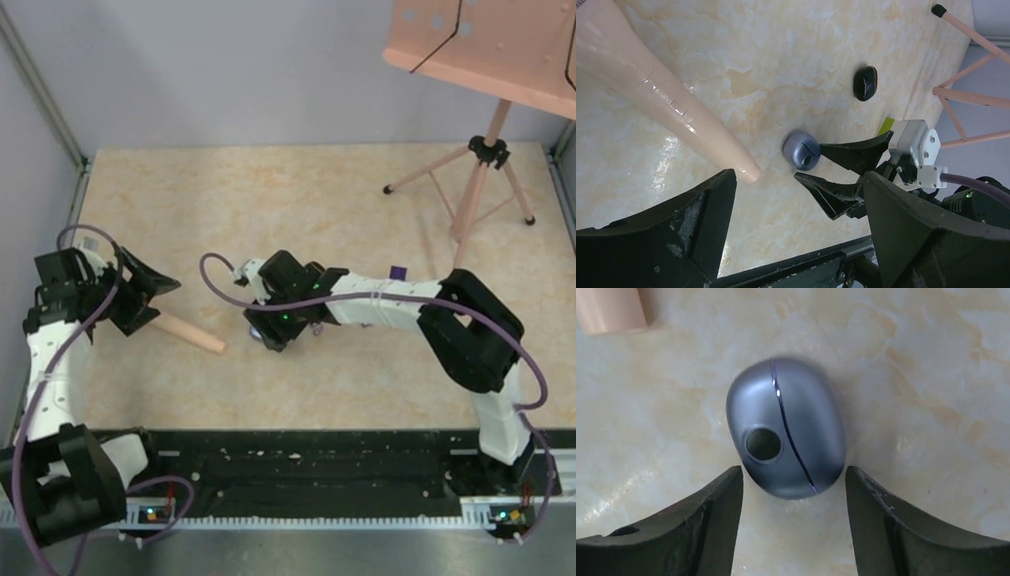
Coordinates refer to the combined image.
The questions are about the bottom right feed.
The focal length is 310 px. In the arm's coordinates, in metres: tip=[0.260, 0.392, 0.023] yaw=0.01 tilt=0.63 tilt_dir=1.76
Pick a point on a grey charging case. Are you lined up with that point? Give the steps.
Grey charging case: at (786, 426)
Where the gripper would land if it went straight down: (794, 472)
Offset right in the picture ≈ -0.001 m
Offset up in the picture ≈ 0.028 m
Picture right, in the arm's axes = (cos(yaw), sin(yaw)) = (cos(0.01), sin(0.01)) = (1.000, 0.010)
Picture up, in the arm's axes = (-sin(yaw), cos(yaw)) = (-0.010, 1.000)
Move = offset right × picture right + offset up × picture up = -0.001 × (1.000, 0.010) + 0.028 × (-0.010, 1.000) = (-0.001, 0.028) m
New position = tip + move = (0.260, 0.392) + (-0.001, 0.028) = (0.259, 0.420) m
Distance to move = √((-0.001)² + 0.028²) = 0.028 m
Lined up (within 0.02 m)? 0.028 ≥ 0.02, so no
